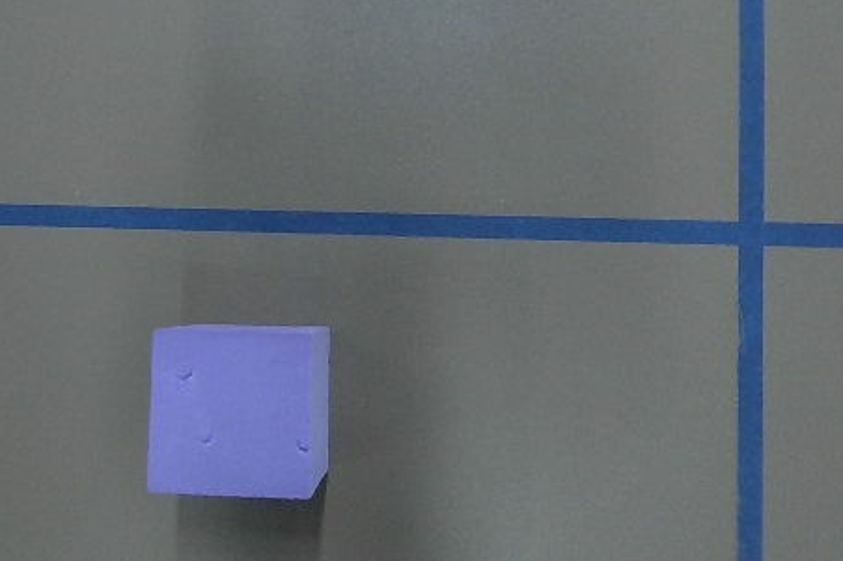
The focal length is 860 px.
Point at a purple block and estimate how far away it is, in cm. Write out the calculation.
Location: (237, 420)
Endpoints: (237, 495), (240, 326)
Span in the image = √((240 − 237)² + (495 − 326)²) = 169 px
Actual span ≈ 6.2 cm
Distance from the camera = focal length × actual span / span in the image = 860 × 6.2 / 169 = 31.6 cm
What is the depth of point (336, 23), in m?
0.39
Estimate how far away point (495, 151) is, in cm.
37.5
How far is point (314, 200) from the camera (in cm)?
38.2
